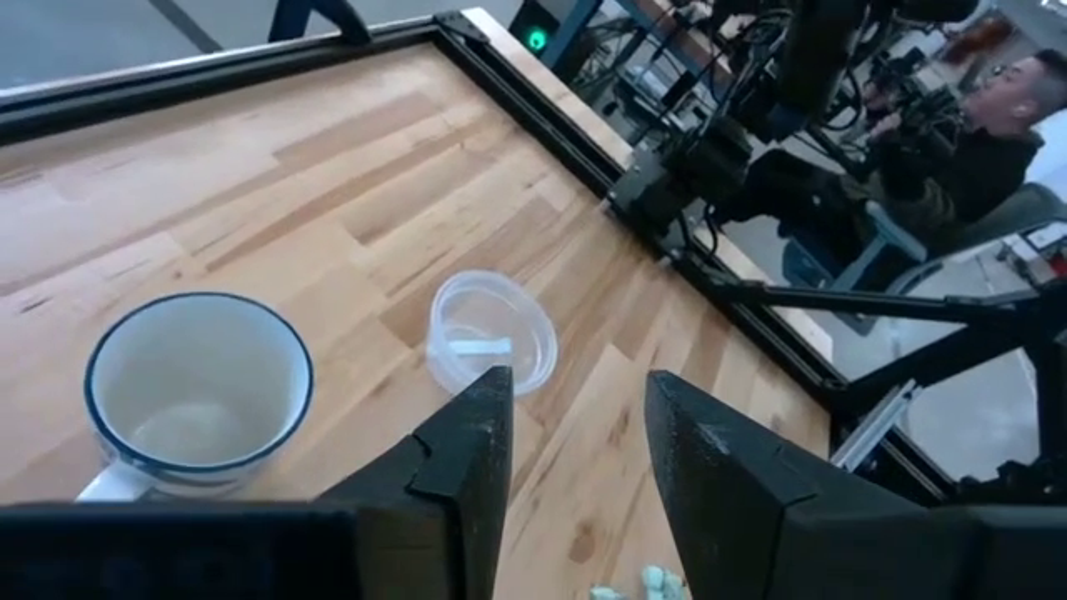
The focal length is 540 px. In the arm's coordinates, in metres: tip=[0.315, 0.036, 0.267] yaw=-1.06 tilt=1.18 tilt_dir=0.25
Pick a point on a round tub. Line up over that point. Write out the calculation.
Round tub: at (492, 334)
Spot straight below the gripper: below the picture
Offset right in the picture ~ 0.101 m
Offset up in the picture ~ 0.246 m
Picture right, in the arm's axes = (cos(yaw), sin(yaw)) = (cos(-1.06), sin(-1.06)) = (0.489, -0.872)
Picture up, in the arm's axes = (-sin(yaw), cos(yaw)) = (0.872, 0.489)
Move = offset right * picture right + offset up * picture up = 0.101 * (0.489, -0.872) + 0.246 * (0.872, 0.489) = (0.264, 0.032) m
Goal = tip + move = (0.315, 0.036) + (0.264, 0.032) = (0.579, 0.068) m
Length of the move = sqrt(0.264**2 + 0.032**2) = 0.266 m
Lined up to begin with (within 0.02 m)? 0.266 >= 0.02, so no
